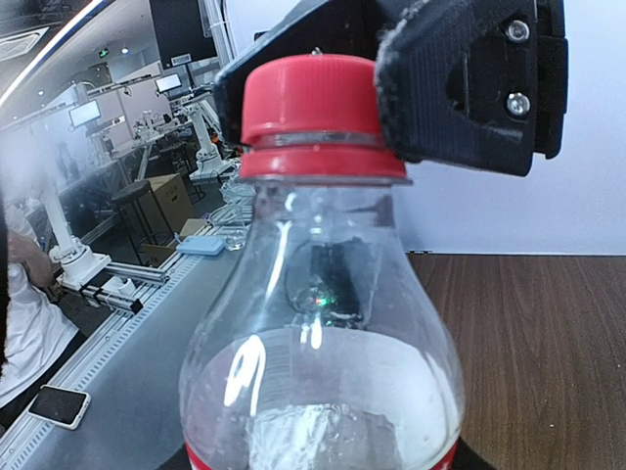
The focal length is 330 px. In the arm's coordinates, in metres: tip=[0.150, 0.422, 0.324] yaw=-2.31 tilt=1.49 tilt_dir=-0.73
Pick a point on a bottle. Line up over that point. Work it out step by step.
Bottle: pixel (320, 366)
Going straight down, the gripper lands at: (323, 410)
Error right in the image ≈ 0.007 m
Error up in the image ≈ -0.018 m (measured in the arm's xy plane; from this camera angle, the point appears above the landing spot)
Image right, in the arm's axes = (cos(yaw), sin(yaw)) = (cos(-2.31), sin(-2.31)) = (-0.674, -0.739)
Image up, in the arm's axes = (-sin(yaw), cos(yaw)) = (0.739, -0.674)
Move = error right * image right + error up * image up = 0.007 * (-0.674, -0.739) + (-0.018) * (0.739, -0.674) = (-0.018, 0.007) m
New position = tip + move = (0.150, 0.422) + (-0.018, 0.007) = (0.132, 0.429) m
Distance to move = sqrt((-0.018)^2 + 0.007^2) = 0.019 m
Lined up before the move (within 0.02 m)? 0.019 < 0.02, so yes
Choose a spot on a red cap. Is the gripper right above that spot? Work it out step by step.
Red cap: pixel (311, 93)
Going straight down, the gripper lands at: (323, 410)
Error right in the image ≈ 0.013 m (measured in the arm's xy plane; from this camera angle, the point appears left of the landing spot)
Error up in the image ≈ 0.000 m
Image right, in the arm's axes = (cos(yaw), sin(yaw)) = (cos(-2.31), sin(-2.31)) = (-0.674, -0.739)
Image up, in the arm's axes = (-sin(yaw), cos(yaw)) = (0.739, -0.674)
Move = error right * image right + error up * image up = 0.013 * (-0.674, -0.739) + 0.000 * (0.739, -0.674) = (-0.009, -0.010) m
New position = tip + move = (0.150, 0.422) + (-0.009, -0.010) = (0.141, 0.412) m
Distance to move = sqrt((-0.009)^2 + (-0.010)^2) = 0.013 m
Lined up (within 0.02 m)? 0.013 < 0.02, so yes
